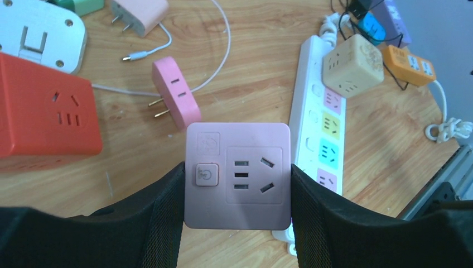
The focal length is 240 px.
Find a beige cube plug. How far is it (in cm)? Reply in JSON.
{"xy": [352, 71], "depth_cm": 30.5}
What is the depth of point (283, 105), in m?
0.337
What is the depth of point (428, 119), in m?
0.542
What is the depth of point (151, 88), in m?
0.253
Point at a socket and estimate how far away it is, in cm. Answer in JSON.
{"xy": [237, 153], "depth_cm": 13.1}
